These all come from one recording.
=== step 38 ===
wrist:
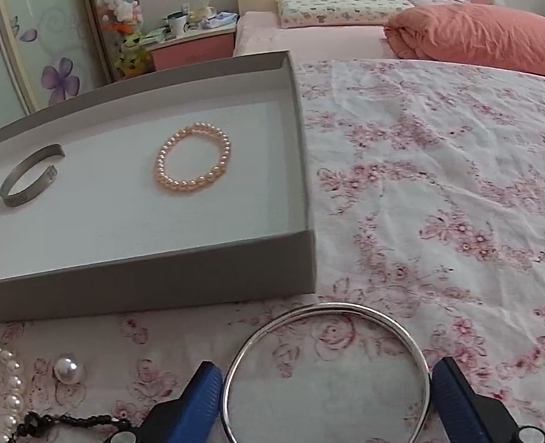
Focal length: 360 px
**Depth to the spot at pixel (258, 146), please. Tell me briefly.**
It's about 8.5 inches away.

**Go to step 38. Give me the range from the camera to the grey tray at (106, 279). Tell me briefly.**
About 4.9 inches from the camera.

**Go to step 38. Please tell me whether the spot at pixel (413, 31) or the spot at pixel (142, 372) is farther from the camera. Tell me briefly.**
The spot at pixel (413, 31) sits farther back.

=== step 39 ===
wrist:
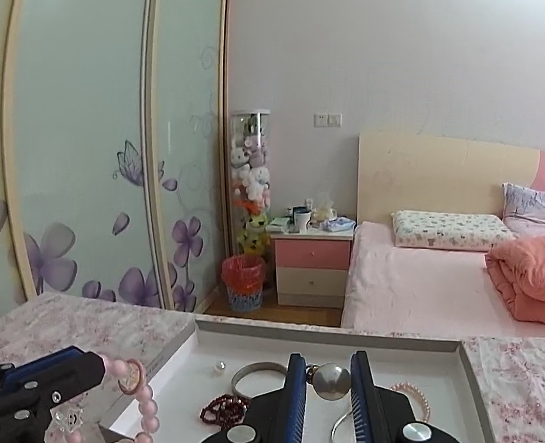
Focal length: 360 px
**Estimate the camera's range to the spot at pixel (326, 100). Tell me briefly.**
I'd say 85.4 inches.

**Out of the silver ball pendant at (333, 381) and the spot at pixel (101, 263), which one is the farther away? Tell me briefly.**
The spot at pixel (101, 263) is farther.

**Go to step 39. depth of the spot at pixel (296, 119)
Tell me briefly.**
It's about 88.3 inches away.

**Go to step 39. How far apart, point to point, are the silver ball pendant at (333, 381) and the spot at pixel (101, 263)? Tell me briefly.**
approx 55.1 inches

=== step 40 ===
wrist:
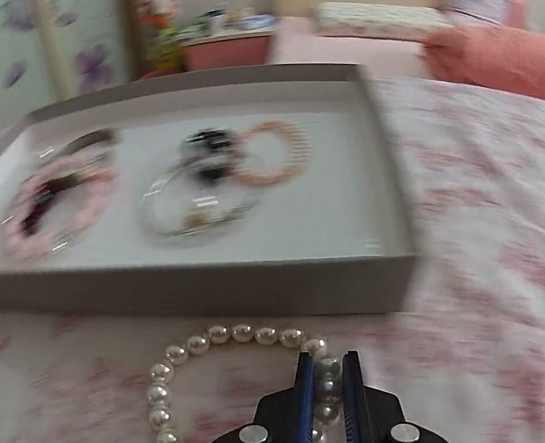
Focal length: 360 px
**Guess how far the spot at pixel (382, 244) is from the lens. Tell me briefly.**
Maybe 6.3 inches.

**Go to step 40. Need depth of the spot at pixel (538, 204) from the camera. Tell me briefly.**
The depth is 7.0 inches.

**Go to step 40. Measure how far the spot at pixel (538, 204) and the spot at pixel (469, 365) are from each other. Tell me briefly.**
Roughly 5.0 inches.

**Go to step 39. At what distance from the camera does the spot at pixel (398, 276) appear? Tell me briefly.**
It's roughly 54.9 inches from the lens.

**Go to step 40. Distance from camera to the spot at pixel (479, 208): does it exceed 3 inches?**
yes

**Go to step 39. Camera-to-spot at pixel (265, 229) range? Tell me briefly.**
I'd estimate 85.0 inches.

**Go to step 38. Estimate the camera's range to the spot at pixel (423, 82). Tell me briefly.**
That's 11.0 inches.

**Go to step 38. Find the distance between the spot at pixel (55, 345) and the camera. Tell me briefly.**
Roughly 5.4 inches.

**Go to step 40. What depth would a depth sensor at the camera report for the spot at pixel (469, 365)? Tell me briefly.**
Close to 4.5 inches.

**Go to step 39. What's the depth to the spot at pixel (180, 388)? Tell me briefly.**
13.7 inches or so.

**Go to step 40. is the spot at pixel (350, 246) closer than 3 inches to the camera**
no

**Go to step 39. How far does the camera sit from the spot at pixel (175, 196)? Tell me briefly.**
The spot at pixel (175, 196) sits about 72.2 inches away.

